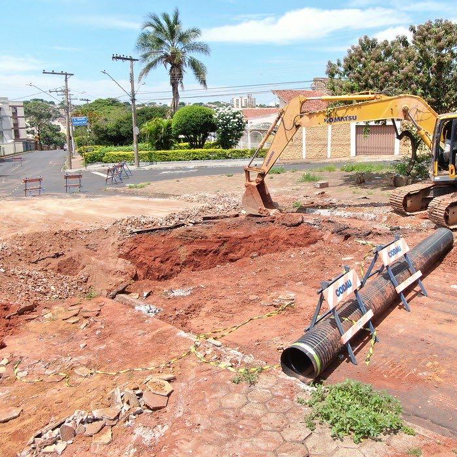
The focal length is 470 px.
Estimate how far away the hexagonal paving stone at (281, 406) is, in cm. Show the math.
Edges: (264, 404), (293, 406)
Actual span ≈ 30.9 cm
Span in pixels = √((293 - 264)² + (406 - 404)²) = 29 px
Depth = focal length × actual span / span in pixels = 470 × 30.9 / 29 = 500.8 cm
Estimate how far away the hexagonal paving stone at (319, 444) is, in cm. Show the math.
Edges: (305, 444), (336, 444)
Actual span ≈ 28.9 cm
Span in pixels = 336 - 305 = 31 px
Depth = focal length × actual span / span in pixels = 470 × 28.9 / 31 = 438.2 cm
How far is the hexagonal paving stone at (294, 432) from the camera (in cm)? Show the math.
Edges: (281, 432), (311, 432)
Actual span ≈ 29.8 cm
Span in pixels = 311 - 281 = 30 px
Depth = focal length × actual span / span in pixels = 470 × 29.8 / 30 = 466.9 cm
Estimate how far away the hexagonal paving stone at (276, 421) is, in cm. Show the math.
Edges: (259, 418), (288, 423)
Actual span ≈ 29.3 cm
Span in pixels = √((288 - 259)² + (423 - 418)²) = 29 px
Depth = focal length × actual span / span in pixels = 470 × 29.3 / 29 = 474.9 cm
